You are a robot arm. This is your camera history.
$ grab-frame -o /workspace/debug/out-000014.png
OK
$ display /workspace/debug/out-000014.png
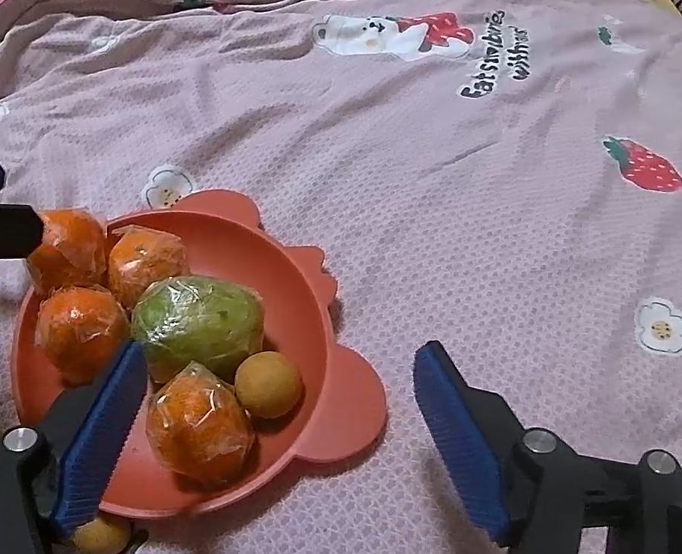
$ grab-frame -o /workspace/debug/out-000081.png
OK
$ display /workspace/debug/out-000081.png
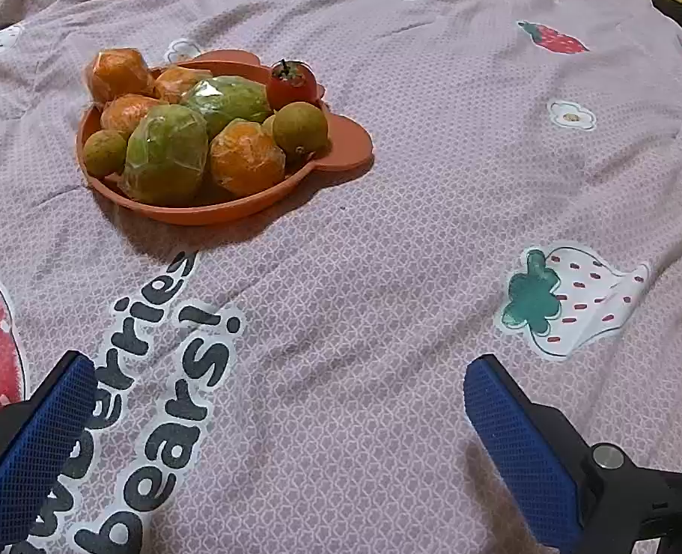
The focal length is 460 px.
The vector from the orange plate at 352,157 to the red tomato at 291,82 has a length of five centimetres.
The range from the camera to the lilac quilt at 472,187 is twenty-one centimetres.
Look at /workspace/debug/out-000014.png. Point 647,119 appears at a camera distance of thirty-one centimetres.
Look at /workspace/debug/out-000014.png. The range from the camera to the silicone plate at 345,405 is sixteen centimetres.
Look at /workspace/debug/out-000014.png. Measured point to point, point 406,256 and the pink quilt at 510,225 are six centimetres apart.
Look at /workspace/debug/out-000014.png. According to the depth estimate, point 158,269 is nineteen centimetres from the camera.
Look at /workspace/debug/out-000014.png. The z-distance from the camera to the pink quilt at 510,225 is twenty-two centimetres.
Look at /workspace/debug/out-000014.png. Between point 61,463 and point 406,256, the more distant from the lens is point 406,256.
